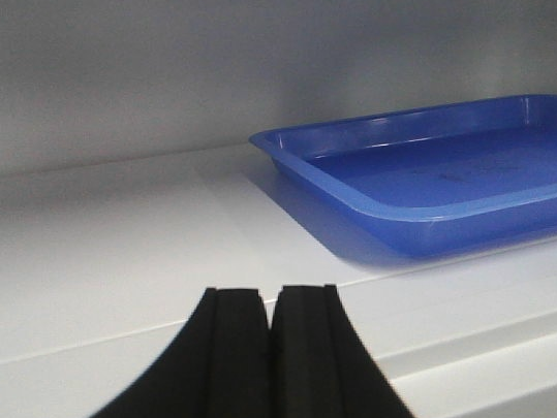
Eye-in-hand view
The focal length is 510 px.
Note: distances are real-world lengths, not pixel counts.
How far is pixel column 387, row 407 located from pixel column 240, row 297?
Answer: 40 millimeters
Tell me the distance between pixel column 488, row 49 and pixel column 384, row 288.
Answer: 520 millimeters
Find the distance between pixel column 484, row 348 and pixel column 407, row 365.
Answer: 33 millimeters
